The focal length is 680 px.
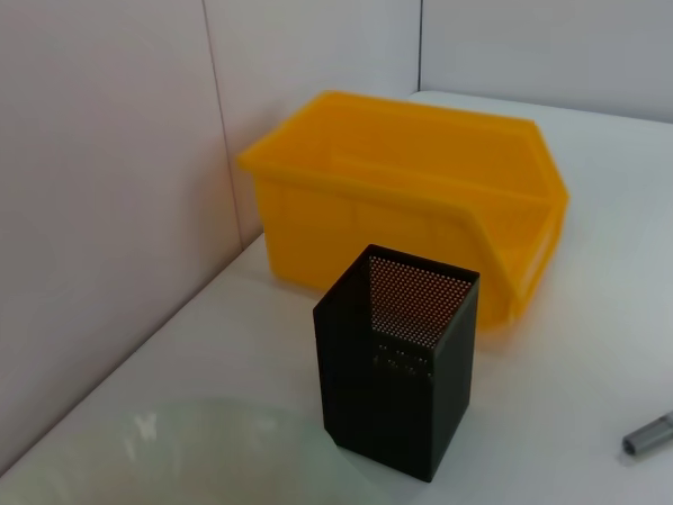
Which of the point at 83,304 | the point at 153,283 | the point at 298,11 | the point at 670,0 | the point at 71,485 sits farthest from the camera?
the point at 670,0

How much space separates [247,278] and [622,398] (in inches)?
11.84

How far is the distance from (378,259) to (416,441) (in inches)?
4.34

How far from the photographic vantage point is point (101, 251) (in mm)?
472

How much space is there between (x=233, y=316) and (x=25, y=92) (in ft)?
0.746

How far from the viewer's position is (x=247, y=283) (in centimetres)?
57.5

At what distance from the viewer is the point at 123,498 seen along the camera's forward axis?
0.396 m

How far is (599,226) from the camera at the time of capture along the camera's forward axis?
615 millimetres

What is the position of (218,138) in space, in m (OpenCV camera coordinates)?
(-0.096, -0.093, 0.557)

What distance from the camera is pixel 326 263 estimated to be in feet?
1.740

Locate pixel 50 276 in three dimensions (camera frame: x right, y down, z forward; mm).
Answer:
(-183, 15, 438)

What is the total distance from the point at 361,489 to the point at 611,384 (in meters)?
0.186

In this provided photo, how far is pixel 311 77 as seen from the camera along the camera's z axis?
662 millimetres

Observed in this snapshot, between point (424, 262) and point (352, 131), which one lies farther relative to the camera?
point (352, 131)

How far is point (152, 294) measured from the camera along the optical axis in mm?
530

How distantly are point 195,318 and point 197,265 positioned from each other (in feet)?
0.173

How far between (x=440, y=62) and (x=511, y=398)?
536 millimetres

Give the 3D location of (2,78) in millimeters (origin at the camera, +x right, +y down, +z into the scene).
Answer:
(-181, -95, 374)

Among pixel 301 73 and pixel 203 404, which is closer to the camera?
pixel 203 404

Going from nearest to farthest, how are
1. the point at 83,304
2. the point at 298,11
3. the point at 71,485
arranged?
the point at 71,485, the point at 83,304, the point at 298,11

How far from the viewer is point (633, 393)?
455 millimetres

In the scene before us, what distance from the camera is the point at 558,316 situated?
0.521 metres

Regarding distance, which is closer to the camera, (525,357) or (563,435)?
(563,435)
